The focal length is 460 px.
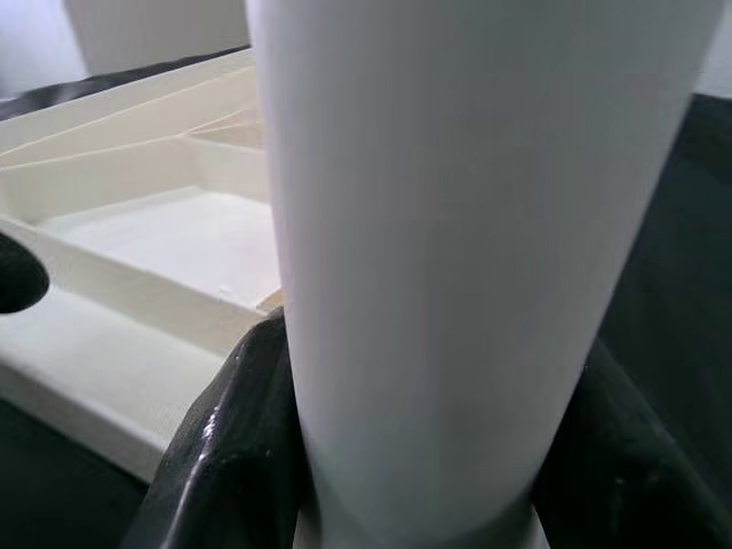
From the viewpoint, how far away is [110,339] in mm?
161

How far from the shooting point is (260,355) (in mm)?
65

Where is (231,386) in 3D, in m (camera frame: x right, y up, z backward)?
(-0.018, -0.015, -0.061)

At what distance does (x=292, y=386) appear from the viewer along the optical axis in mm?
63

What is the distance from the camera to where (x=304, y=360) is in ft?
0.185

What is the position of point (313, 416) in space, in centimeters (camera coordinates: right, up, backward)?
(-0.7, -1.9, -5.8)

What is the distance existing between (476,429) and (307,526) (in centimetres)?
3.2

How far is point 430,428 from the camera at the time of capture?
52 millimetres

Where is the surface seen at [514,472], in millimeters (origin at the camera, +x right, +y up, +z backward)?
(18, -25, -57)

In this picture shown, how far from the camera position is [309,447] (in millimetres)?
62

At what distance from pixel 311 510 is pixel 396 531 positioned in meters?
0.013

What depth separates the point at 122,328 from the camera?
6.56 inches

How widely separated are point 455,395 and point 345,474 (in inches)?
0.74

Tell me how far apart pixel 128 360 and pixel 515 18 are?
0.152m

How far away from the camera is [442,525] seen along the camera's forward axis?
58 millimetres

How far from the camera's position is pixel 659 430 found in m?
0.056
